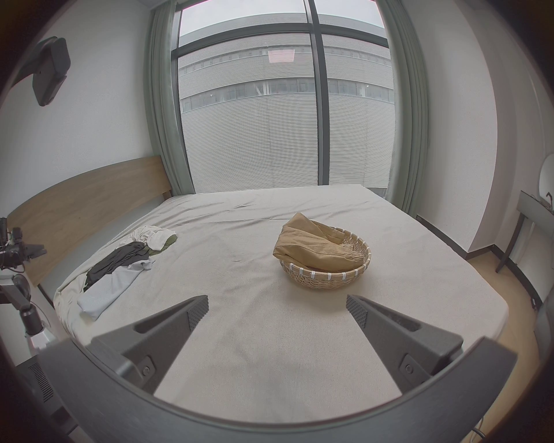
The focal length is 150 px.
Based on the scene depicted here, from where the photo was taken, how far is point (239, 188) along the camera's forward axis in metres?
1.52

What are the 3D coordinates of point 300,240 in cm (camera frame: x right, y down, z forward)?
(6.2, 4.9, 38.6)

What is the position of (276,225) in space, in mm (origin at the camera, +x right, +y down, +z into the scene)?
(0, 18, 703)

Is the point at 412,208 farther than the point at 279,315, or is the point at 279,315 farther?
the point at 412,208

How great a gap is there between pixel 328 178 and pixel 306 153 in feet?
1.08

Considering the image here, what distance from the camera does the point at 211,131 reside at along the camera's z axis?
4.217 ft

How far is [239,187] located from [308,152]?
791 millimetres

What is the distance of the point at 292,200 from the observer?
1002mm

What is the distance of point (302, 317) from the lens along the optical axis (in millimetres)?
304

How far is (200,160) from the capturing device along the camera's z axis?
1.41 metres

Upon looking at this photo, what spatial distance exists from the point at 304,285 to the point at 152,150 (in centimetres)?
183.6

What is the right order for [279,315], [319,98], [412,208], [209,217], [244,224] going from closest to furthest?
[279,315]
[244,224]
[209,217]
[319,98]
[412,208]

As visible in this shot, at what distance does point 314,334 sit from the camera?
0.873ft

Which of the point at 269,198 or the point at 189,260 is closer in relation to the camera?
the point at 189,260

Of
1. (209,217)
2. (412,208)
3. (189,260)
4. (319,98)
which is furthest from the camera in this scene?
(412,208)

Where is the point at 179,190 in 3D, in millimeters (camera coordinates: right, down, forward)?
(-1030, -333, 1409)

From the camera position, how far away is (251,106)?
3.883 feet

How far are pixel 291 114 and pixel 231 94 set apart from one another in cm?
61.0

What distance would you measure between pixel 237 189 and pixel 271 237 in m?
1.06

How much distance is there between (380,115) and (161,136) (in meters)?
2.10

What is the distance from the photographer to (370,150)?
1191 mm

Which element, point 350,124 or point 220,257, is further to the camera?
point 350,124

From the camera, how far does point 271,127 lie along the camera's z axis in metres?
1.27
